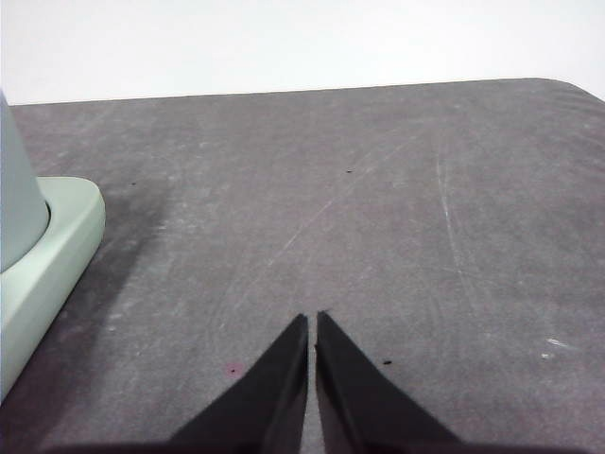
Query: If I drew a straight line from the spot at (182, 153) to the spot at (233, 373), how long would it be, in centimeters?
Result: Straight line: 32.4 centimeters.
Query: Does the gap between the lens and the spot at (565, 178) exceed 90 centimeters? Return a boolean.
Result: False
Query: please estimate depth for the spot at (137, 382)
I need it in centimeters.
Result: It's 24.4 centimeters away.
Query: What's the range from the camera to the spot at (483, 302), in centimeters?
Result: Maybe 28.7 centimeters.
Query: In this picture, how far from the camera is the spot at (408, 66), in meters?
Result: Maybe 0.676 meters.
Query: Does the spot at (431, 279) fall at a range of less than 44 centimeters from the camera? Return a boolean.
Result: True
